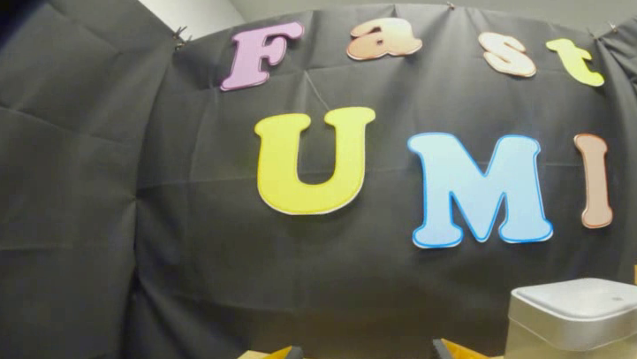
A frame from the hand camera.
Input: Is the camera more than 100 mm away from the white desktop bin at (579, 331)?
1) Yes 2) No
Output: 1
Input: Is the camera more than 1500 mm away from the surface at (543, 229)?
1) No 2) Yes
Output: 1
Input: Is the camera more than 600 mm away from the surface at (527, 37)?
1) Yes 2) No
Output: 1
Input: Is the camera more than 1500 mm away from the surface at (398, 252)?
1) Yes 2) No
Output: 2
Input: Is the camera more than 340 mm away from the surface at (446, 303)?
1) Yes 2) No
Output: 1
Input: Is the camera more than 600 mm away from the surface at (489, 80)?
1) Yes 2) No
Output: 1
